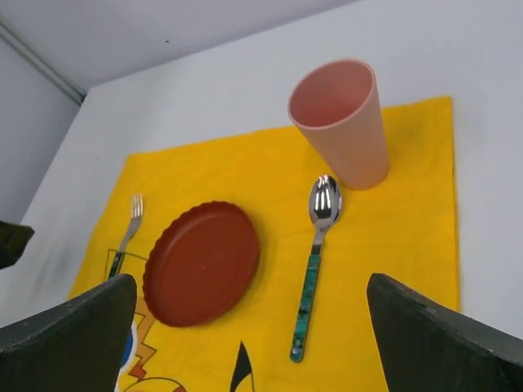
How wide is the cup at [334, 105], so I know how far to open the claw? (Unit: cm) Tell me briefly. Looks like 8.0 centimetres.
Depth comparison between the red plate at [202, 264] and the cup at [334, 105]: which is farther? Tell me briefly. That would be the red plate.
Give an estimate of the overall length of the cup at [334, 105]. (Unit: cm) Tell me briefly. around 13.1 centimetres
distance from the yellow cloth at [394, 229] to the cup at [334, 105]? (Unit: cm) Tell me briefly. 14.8 centimetres
